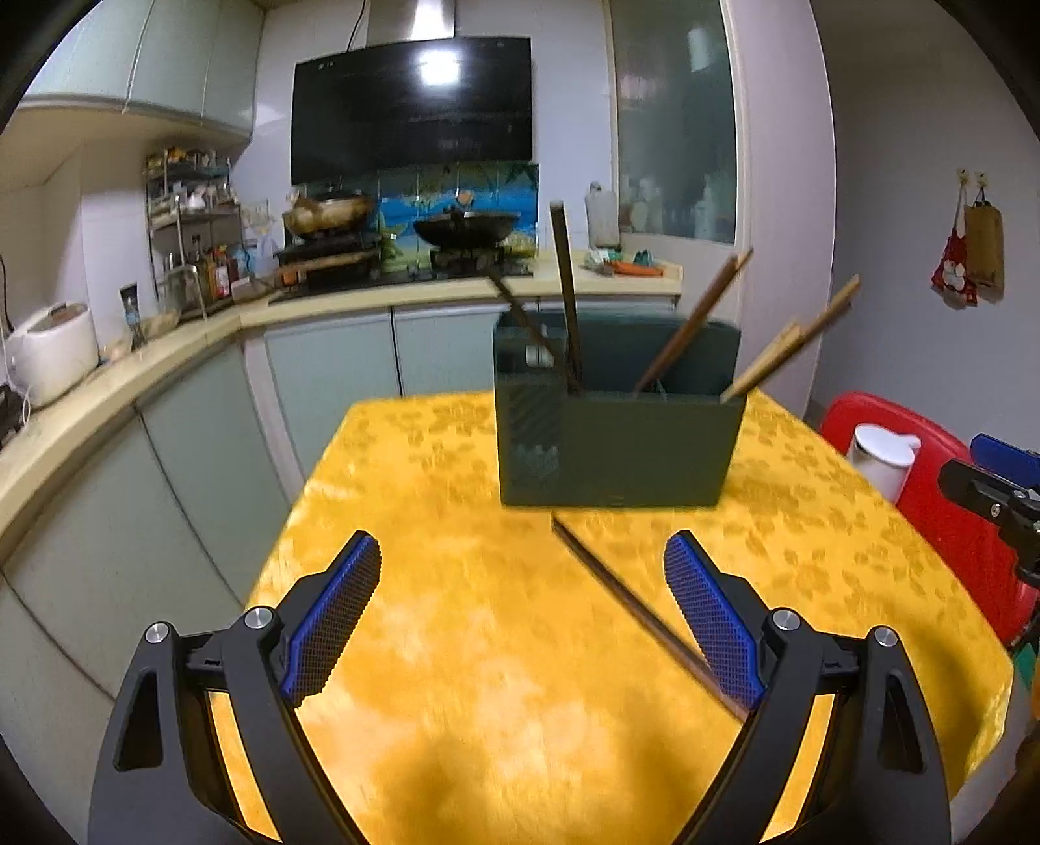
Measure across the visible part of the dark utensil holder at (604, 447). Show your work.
Physical size ≈ 16.6 cm
Opposite edges: (619, 314), (619, 506)
Size in pixels = 506 − 314 = 192 px
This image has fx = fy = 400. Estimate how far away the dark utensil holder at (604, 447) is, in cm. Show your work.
Depth = focal length × physical size / size in pixels = 400 × 16.6 / 192 = 34.6 cm
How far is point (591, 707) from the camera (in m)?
0.19
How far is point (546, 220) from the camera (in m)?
1.36
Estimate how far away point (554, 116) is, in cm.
115.1
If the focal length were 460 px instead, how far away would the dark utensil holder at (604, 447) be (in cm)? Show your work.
Depth = focal length × physical size / size in pixels = 460 × 16.6 / 192 = 39.8 cm
